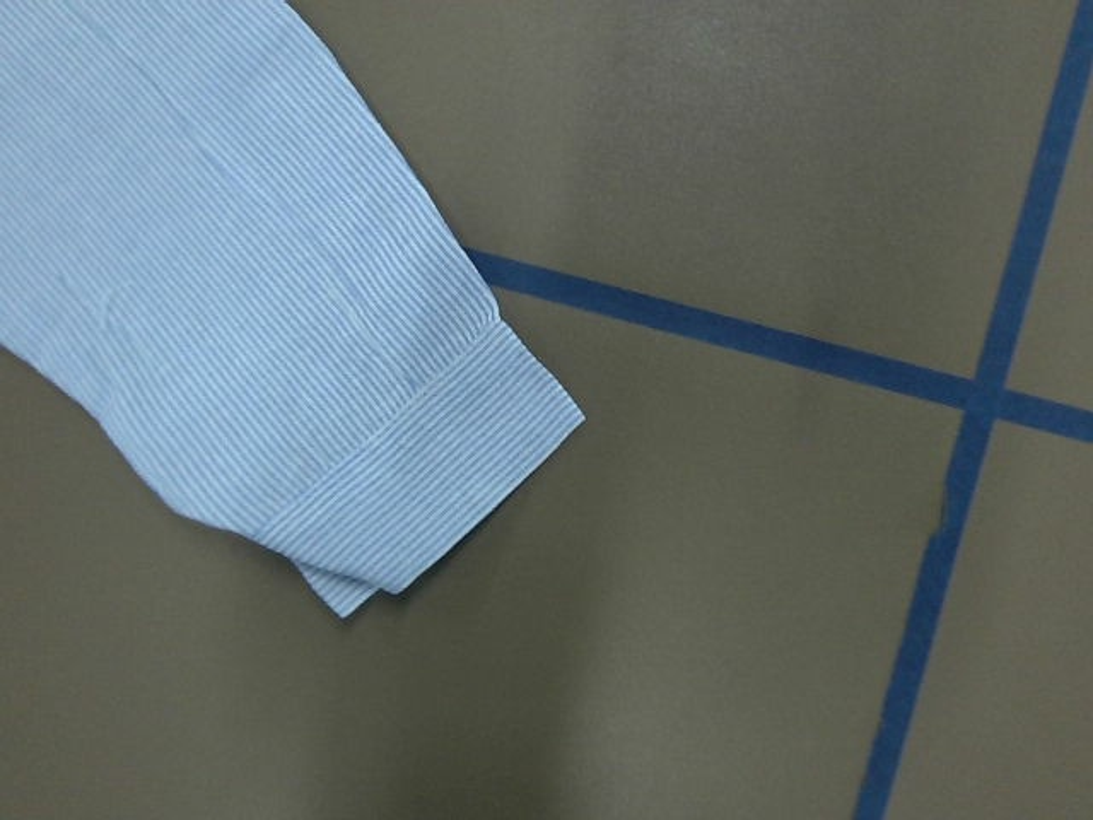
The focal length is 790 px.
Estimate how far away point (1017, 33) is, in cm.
25.1
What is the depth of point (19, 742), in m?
0.269
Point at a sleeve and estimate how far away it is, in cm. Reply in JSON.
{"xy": [233, 272], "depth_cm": 26.0}
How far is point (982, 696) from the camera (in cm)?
25.5
